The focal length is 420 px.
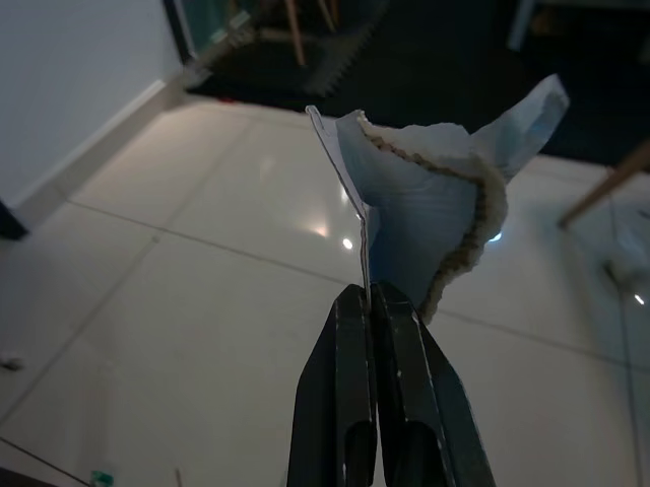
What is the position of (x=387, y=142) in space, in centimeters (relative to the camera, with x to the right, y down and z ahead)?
(1.6, -2.9, 12.0)

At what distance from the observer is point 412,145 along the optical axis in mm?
118

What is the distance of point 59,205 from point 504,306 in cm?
114.1

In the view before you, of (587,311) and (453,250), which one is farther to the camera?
(587,311)

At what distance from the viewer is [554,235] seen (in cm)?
100.5

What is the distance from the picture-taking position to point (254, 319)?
87.5 cm

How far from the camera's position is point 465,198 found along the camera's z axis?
0.11 metres

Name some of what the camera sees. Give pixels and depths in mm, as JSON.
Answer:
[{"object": "pale blue paper scrap", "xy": [427, 214], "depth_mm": 119}]

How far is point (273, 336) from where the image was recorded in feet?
2.79

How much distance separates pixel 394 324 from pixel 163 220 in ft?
3.52

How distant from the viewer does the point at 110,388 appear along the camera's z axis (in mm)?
813

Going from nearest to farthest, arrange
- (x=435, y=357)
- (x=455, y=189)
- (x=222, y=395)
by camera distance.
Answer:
(x=435, y=357) < (x=455, y=189) < (x=222, y=395)

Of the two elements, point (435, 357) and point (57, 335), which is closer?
point (435, 357)

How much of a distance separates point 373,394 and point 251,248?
0.94 meters

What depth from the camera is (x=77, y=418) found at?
789 millimetres

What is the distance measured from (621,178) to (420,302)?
37.76 inches

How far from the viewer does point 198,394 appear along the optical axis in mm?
798

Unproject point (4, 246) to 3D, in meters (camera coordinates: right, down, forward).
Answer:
(-0.803, 0.009, 1.013)
